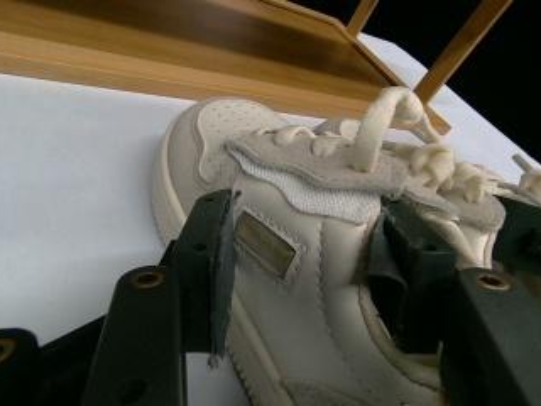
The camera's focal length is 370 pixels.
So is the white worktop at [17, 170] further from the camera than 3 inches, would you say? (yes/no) Yes
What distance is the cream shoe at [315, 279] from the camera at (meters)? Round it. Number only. 0.09
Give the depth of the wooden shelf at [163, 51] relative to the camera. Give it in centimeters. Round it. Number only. 23
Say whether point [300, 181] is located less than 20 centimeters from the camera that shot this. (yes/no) Yes
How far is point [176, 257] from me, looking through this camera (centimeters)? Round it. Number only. 7
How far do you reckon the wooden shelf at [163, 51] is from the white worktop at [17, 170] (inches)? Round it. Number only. 5
